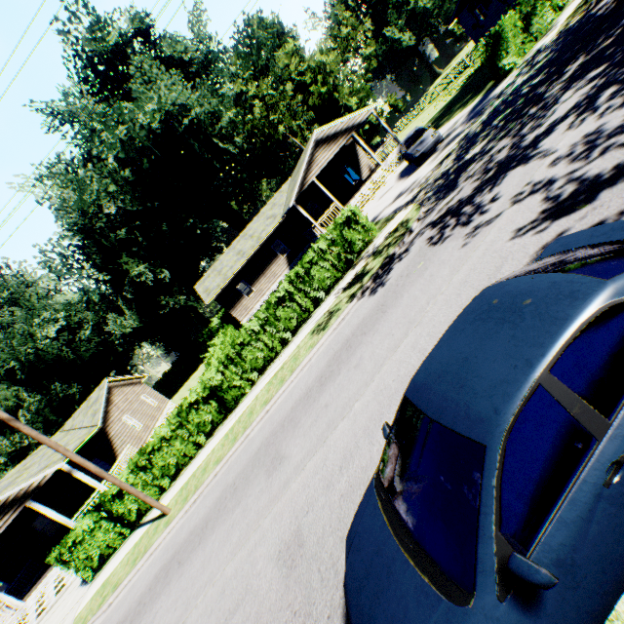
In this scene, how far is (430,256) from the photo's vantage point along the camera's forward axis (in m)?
9.12

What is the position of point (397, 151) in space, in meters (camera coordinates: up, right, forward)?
(13.43, 7.14, 26.12)

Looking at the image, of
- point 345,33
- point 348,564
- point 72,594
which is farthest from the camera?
point 345,33

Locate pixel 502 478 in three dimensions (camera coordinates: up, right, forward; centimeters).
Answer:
(-114, 131, 214)

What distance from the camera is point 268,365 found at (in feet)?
50.1

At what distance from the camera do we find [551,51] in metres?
13.5

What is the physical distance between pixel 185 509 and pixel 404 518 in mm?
10517

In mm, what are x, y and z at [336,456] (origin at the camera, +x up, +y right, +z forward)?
(-2888, 496, 6223)

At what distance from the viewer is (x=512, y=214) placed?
7199 mm

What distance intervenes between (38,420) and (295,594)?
61.2m

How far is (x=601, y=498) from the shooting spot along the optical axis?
203cm

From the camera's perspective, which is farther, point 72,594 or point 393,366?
point 72,594

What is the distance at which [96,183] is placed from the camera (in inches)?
1496

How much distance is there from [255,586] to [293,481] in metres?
1.84

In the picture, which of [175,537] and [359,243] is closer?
[175,537]

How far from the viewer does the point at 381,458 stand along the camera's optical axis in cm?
361

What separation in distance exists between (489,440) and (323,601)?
3.87 m

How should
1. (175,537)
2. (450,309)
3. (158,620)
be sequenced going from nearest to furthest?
(450,309) < (158,620) < (175,537)

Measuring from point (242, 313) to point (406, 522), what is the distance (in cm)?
2729

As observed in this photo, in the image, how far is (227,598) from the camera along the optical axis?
591 centimetres

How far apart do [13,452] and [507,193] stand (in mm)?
67691

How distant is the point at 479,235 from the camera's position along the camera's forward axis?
773 cm

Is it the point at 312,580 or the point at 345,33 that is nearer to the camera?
the point at 312,580
